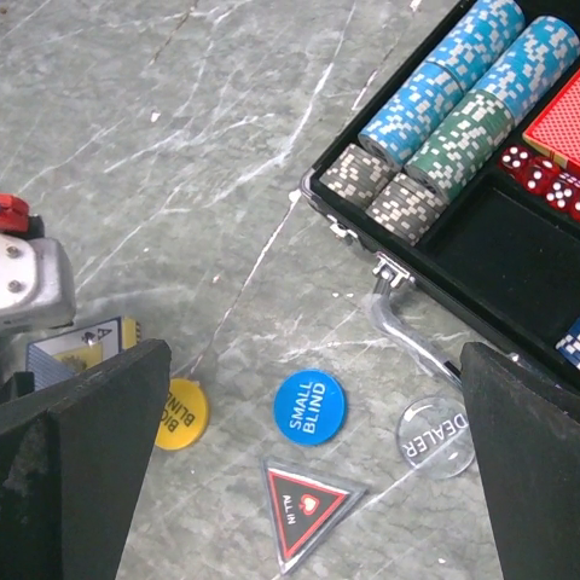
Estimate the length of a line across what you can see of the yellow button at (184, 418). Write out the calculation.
True span ~ 4.8 cm
Endpoints: (176, 450), (194, 382)
Span in pixels = sqrt((194 - 176)**2 + (450 - 382)**2) = 70 px
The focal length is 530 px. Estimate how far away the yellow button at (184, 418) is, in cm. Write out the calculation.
Depth = focal length * true span / span in pixels = 530 * 4.8 / 70 = 36.3 cm
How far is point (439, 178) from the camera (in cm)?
32.9
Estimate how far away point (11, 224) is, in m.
0.262
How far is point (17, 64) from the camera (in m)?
0.576
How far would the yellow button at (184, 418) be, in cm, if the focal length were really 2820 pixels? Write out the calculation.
Depth = focal length * true span / span in pixels = 2820 * 4.8 / 70 = 193.4 cm
